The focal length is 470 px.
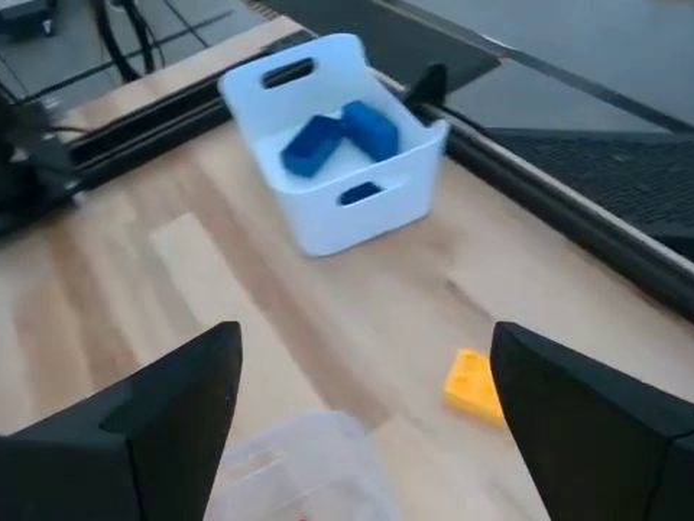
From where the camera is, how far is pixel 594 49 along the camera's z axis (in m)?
2.064

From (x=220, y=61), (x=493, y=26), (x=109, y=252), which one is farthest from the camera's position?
(x=493, y=26)

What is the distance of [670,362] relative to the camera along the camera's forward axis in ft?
1.001

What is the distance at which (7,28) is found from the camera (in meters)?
2.638

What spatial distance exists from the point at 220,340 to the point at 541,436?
2.48 inches

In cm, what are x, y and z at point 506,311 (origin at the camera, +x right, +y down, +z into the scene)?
(11.4, 3.7, 34.0)

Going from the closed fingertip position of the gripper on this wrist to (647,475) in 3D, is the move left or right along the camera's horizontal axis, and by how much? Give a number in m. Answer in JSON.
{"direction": "right", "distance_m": 0.035}

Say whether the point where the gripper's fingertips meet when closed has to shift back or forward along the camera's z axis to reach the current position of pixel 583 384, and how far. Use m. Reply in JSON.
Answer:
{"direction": "back", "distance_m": 0.033}

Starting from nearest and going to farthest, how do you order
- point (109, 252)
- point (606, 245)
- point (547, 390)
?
point (547, 390)
point (606, 245)
point (109, 252)

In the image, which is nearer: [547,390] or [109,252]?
[547,390]

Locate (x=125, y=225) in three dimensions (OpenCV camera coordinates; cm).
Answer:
(-21.5, -3.4, 44.1)

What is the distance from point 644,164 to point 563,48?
62.54 inches

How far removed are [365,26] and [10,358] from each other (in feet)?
8.311

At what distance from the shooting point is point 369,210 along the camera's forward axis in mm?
363

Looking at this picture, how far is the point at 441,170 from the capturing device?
43.8 cm

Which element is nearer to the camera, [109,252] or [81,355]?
[81,355]

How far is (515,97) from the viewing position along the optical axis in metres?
1.917

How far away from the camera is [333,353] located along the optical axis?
13.15 inches

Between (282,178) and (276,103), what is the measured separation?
84 millimetres

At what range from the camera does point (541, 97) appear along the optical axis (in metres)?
1.899

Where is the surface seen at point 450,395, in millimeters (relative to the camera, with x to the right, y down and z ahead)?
(63, 84, 292)

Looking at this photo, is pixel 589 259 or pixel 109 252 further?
pixel 109 252

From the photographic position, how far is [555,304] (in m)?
0.339

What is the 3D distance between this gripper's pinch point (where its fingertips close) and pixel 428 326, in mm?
239

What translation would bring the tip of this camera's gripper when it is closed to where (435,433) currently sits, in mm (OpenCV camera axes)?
(50, 88, 184)

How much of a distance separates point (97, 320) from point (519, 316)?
0.330 m

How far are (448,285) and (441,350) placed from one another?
2.17 inches
